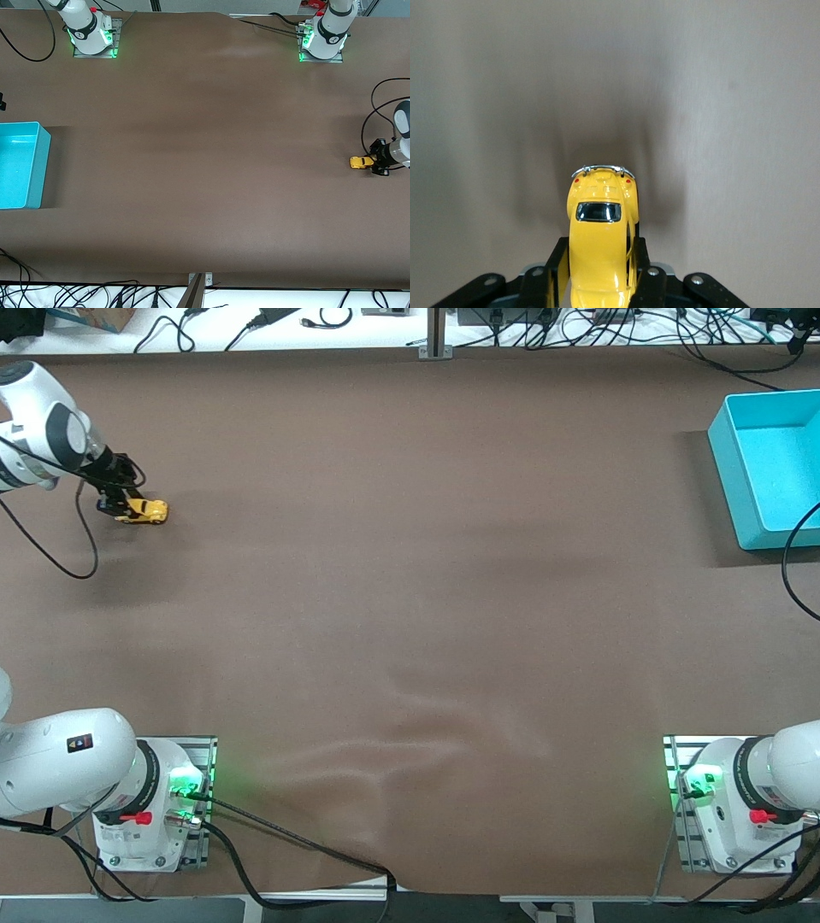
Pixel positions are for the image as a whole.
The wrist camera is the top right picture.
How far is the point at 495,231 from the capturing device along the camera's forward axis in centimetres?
18.1

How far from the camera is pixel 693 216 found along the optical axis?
0.545 ft

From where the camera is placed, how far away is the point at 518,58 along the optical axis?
0.516ft

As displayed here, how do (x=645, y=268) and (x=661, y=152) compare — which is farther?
(x=661, y=152)

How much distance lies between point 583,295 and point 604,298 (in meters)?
0.012

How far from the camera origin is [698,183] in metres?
0.162

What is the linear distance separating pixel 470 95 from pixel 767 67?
0.618ft

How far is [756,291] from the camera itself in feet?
0.563

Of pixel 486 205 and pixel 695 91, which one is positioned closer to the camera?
pixel 695 91

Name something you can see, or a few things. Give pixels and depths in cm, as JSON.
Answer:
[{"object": "car", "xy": [601, 247], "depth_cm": 14.0}]

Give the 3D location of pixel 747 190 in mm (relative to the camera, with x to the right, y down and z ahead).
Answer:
(84, 22, 160)

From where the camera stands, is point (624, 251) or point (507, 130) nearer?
point (624, 251)

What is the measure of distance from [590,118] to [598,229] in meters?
0.069

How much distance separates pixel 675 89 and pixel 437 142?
16.6cm

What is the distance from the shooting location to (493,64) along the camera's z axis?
0.159 m

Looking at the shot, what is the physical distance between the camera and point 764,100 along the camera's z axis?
149 mm

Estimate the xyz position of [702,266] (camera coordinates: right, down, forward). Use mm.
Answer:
(60, 76, 172)

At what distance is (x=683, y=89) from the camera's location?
0.499 ft
